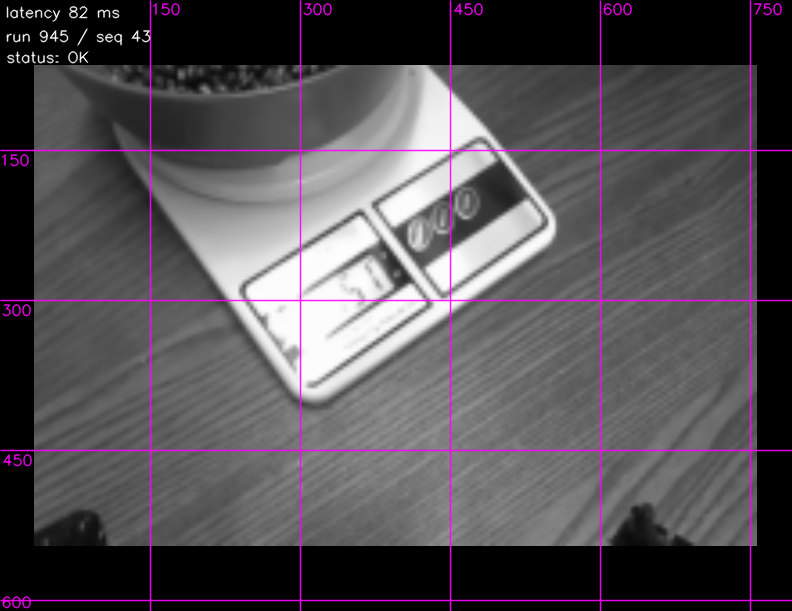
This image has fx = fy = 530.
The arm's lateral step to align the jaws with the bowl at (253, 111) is 1.5 in to the left.
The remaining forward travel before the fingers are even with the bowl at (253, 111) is 4.7 in.
